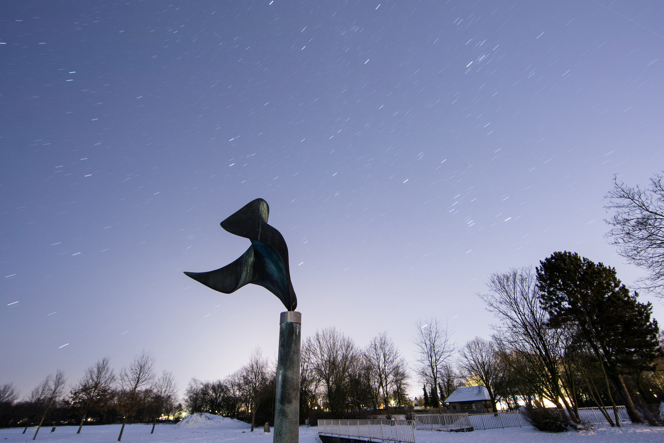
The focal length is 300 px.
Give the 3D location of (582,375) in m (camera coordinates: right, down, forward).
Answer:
(16.65, 10.22, 19.94)

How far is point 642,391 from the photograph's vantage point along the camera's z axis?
34.7 metres

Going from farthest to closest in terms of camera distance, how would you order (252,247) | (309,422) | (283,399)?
(309,422) → (252,247) → (283,399)

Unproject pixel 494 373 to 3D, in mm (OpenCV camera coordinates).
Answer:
(28783, 26828, 53031)

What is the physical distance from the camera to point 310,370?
4088 centimetres

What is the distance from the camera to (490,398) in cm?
4522

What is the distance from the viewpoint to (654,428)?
1820cm

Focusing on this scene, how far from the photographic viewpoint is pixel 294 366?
5586 millimetres

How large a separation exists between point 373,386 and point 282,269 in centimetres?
4349

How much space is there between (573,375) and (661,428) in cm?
451

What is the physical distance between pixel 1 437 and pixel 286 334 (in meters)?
54.4

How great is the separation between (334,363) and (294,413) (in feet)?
115

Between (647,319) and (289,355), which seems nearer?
(289,355)

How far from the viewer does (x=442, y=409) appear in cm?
5025

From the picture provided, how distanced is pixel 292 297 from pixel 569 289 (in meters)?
30.2

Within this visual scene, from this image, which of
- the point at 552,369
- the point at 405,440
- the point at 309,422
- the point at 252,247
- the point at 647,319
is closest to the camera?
the point at 252,247

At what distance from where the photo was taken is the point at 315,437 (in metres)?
24.1

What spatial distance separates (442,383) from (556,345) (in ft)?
167

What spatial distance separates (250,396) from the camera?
45.7 meters

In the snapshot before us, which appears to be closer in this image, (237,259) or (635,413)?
(237,259)

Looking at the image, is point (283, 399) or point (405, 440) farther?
point (405, 440)

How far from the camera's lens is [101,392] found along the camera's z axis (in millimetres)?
38562

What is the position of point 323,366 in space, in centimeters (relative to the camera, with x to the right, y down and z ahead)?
(-113, 1861, 3844)
